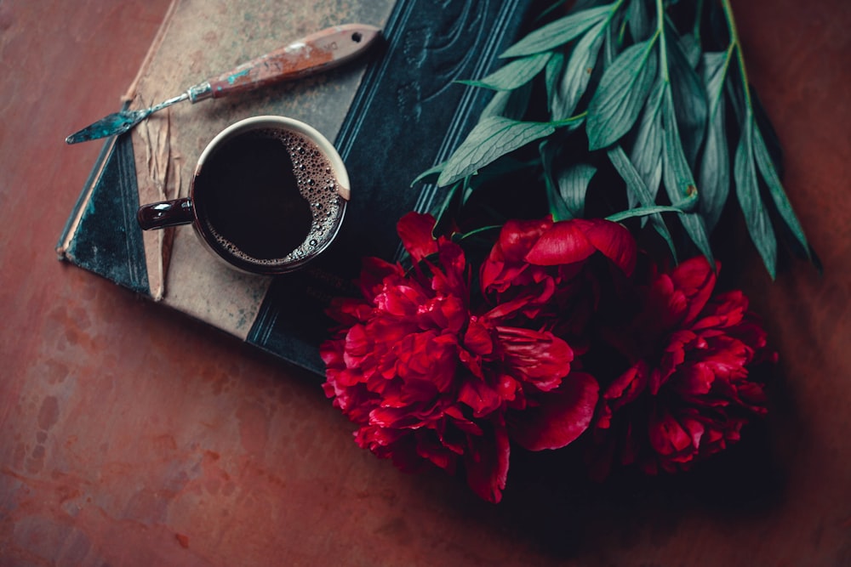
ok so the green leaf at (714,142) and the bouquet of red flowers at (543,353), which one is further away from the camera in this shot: the green leaf
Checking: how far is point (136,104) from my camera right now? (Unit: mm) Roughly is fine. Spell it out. five hundred fifty-two millimetres
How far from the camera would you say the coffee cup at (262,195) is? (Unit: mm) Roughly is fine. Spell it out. five hundred twenty-six millimetres
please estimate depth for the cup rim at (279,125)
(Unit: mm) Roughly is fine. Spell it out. five hundred sixteen millimetres
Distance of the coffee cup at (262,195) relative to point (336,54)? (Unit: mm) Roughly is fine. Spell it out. ninety-five millimetres
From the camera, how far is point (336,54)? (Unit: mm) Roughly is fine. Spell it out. five hundred fifty millimetres
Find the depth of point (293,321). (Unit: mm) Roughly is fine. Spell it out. five hundred fifty-four millimetres
